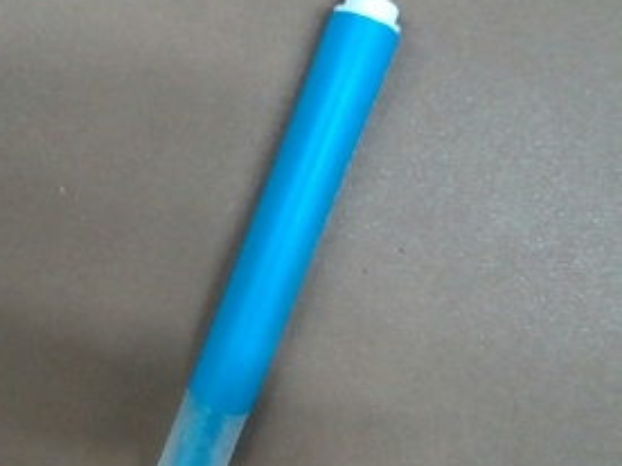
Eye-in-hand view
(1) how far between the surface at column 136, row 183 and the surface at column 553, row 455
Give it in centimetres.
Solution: Approximately 11.7cm.
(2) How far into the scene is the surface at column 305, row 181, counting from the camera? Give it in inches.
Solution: Roughly 7.5in.
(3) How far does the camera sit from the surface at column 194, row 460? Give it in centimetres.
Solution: Close to 19.6cm.
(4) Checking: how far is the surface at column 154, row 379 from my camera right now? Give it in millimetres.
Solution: It's 203mm away.
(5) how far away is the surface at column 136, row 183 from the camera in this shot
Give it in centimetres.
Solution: That's 19.8cm.
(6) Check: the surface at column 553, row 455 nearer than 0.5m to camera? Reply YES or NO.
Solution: YES
